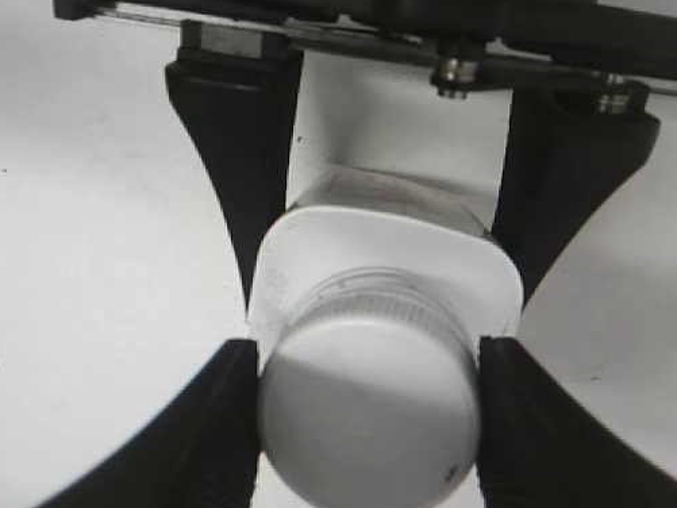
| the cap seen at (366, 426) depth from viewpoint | 11 cm |
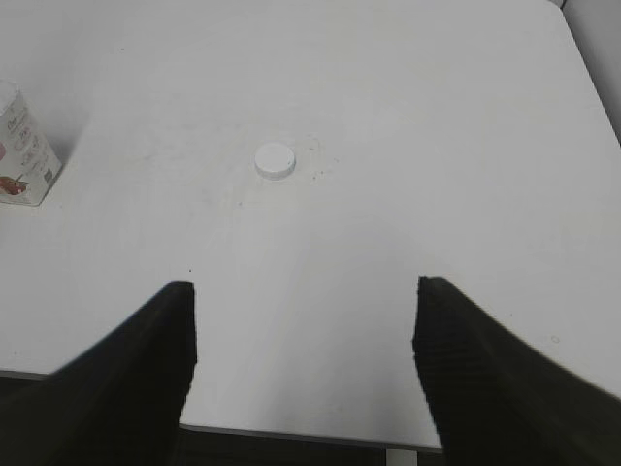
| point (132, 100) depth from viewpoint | 51 cm |
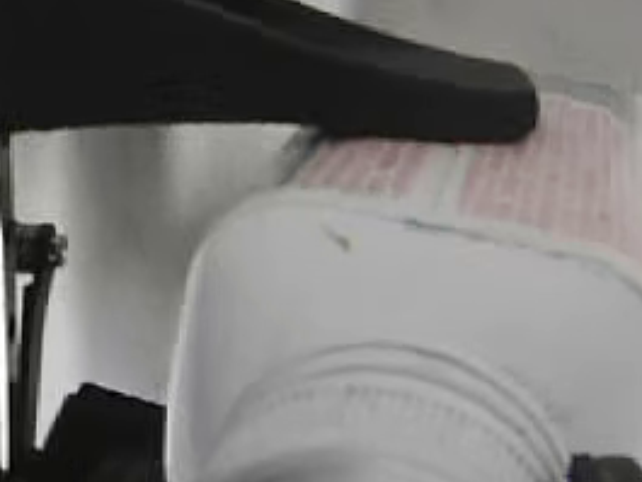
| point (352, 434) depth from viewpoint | 11 cm |
